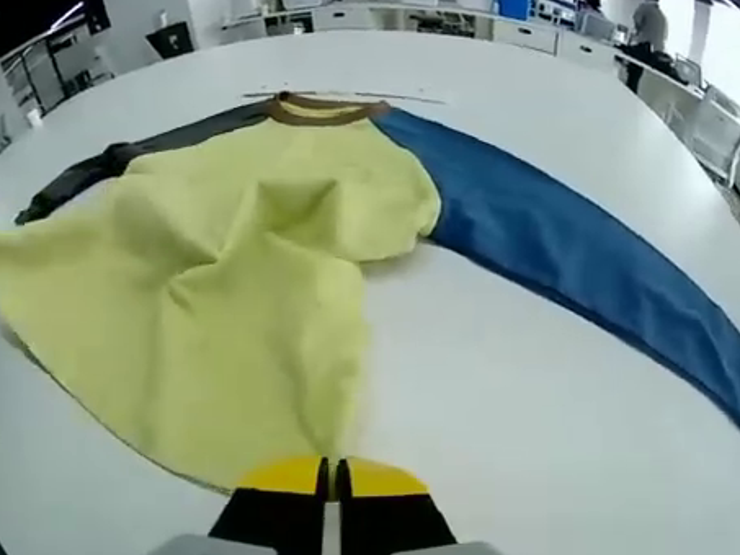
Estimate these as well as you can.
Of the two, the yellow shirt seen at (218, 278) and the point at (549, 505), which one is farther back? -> yellow shirt seen at (218, 278)
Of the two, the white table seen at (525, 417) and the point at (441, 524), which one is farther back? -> white table seen at (525, 417)
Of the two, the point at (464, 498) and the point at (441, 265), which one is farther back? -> point at (441, 265)
